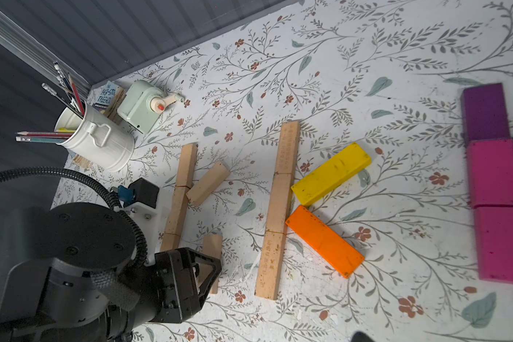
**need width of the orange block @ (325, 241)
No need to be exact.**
3 centimetres

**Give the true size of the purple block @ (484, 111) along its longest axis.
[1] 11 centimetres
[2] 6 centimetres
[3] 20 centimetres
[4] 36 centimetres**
2

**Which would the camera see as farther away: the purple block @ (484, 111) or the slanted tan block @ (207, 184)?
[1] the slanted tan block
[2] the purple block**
1

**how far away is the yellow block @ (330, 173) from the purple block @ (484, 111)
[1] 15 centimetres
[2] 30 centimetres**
1

